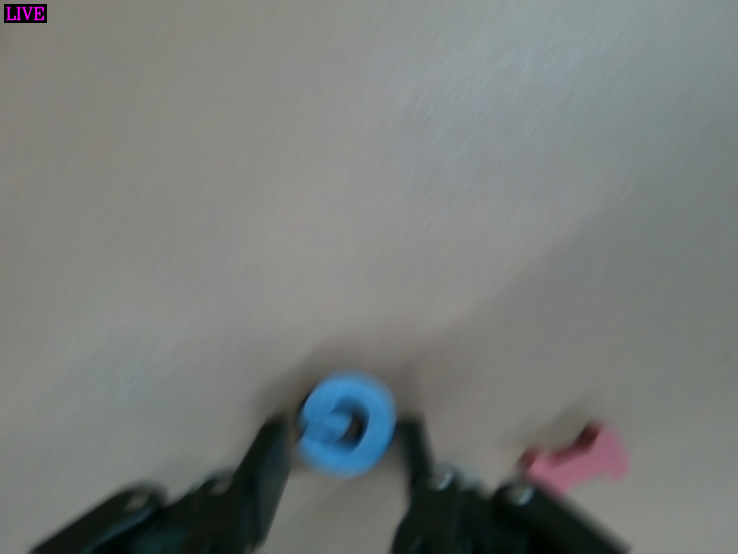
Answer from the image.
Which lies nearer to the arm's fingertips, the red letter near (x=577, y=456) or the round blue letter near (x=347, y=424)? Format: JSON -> {"answer": "round blue letter"}
